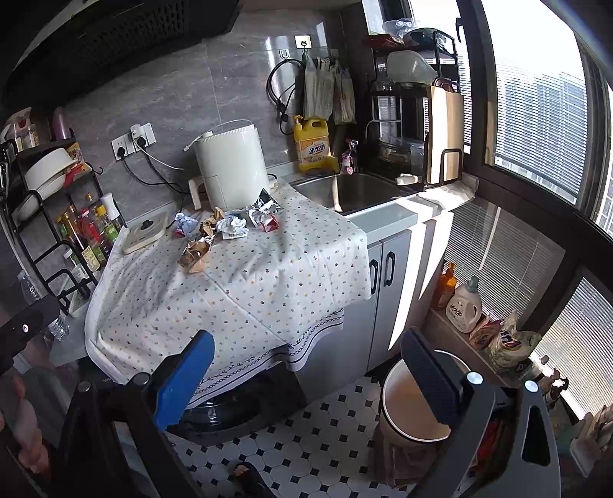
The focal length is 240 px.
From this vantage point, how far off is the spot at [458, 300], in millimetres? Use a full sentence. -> The depth of the spot at [458, 300] is 815 millimeters.
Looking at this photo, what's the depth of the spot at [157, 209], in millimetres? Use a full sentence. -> Seen from the camera, the spot at [157, 209] lies at a depth of 798 millimeters.
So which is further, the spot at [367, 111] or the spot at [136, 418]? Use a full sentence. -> Between the spot at [136, 418] and the spot at [367, 111], the one that lies farther from the camera is the spot at [367, 111].
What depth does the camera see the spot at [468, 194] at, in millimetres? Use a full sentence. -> Looking through the camera, the spot at [468, 194] is about 631 millimeters away.
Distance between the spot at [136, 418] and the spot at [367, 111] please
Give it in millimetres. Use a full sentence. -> The spot at [136, 418] and the spot at [367, 111] sit about 1038 millimeters from each other.
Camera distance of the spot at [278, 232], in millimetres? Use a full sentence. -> The camera sees the spot at [278, 232] at a depth of 562 millimeters.
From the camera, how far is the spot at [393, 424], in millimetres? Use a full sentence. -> Along the camera's viewing axis, the spot at [393, 424] is 379 millimeters out.
